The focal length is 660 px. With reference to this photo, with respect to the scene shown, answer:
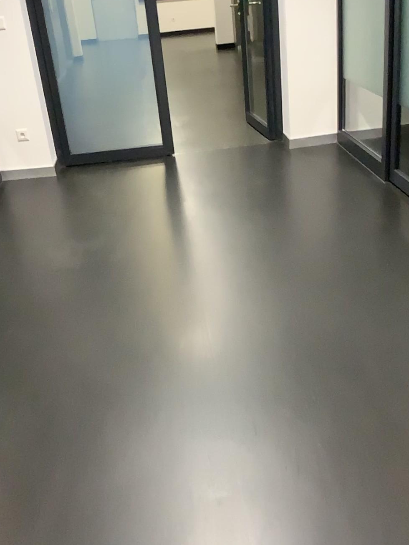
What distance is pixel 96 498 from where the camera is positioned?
1970 millimetres

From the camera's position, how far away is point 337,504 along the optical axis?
185cm

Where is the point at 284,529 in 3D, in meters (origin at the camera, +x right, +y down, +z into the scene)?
(0.21, 0.70, 1.78)

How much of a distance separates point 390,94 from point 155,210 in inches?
65.3

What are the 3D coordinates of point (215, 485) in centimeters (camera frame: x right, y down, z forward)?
(3, 63, 196)

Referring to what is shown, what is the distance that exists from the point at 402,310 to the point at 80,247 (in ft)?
6.24

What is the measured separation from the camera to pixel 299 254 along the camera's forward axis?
3.43 meters

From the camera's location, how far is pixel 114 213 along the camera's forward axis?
14.2ft

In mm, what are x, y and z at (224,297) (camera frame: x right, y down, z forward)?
(93, 118, 3065)

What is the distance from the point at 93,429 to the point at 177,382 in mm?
368

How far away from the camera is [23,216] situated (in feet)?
14.6

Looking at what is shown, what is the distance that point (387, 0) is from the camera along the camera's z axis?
3951 millimetres

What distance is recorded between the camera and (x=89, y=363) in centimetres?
267

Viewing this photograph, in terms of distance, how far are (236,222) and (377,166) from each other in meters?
1.18

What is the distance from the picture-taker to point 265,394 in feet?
7.74

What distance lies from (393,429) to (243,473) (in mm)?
517

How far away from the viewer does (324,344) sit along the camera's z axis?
2.61 metres
